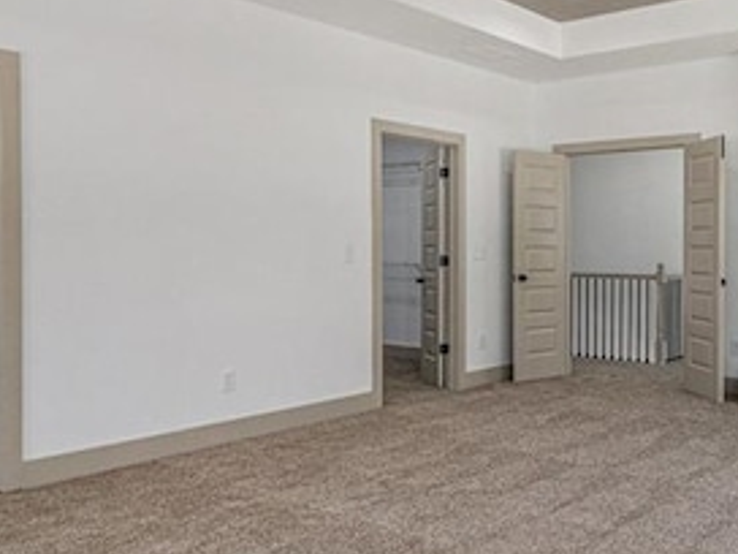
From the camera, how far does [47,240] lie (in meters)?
4.64

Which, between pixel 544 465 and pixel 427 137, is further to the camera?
pixel 427 137

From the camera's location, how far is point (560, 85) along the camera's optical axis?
7712mm

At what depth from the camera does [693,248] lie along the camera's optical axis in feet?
21.4

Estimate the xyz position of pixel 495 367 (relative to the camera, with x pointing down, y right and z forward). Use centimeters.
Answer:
(81, 116, 751)

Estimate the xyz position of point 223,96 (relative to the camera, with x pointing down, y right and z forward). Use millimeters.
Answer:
(-1129, -877, 5371)

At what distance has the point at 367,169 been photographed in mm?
6320

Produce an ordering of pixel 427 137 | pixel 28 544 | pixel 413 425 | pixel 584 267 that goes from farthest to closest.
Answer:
pixel 584 267
pixel 427 137
pixel 413 425
pixel 28 544

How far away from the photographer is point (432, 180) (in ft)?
24.3

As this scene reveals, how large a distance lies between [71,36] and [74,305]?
4.71 feet

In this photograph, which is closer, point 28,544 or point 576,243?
point 28,544

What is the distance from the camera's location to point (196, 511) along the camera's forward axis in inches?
159

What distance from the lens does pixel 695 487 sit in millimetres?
4064

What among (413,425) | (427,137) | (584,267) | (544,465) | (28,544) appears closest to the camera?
(28,544)

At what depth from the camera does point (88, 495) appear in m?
4.37

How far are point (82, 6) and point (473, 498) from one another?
3306 mm

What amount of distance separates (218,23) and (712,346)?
169 inches

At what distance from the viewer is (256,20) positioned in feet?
18.1

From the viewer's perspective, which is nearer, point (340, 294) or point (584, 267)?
point (340, 294)

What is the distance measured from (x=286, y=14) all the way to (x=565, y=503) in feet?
12.0

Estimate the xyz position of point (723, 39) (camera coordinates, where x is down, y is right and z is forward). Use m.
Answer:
(-1.80, 2.68, 6.03)

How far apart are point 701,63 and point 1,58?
5164mm

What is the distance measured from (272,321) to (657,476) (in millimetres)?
2676
